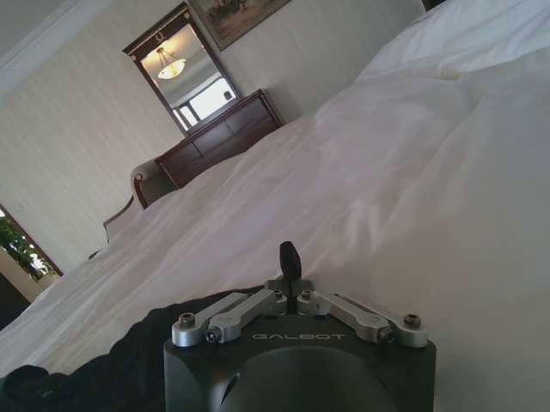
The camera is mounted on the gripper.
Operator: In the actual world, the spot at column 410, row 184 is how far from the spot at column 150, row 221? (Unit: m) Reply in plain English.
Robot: Straight line: 1.11 m.
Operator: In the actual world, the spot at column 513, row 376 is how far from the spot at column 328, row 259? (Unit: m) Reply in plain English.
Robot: Straight line: 0.14 m.
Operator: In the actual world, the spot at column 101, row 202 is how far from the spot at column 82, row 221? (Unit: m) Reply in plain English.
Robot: Straight line: 0.34 m.
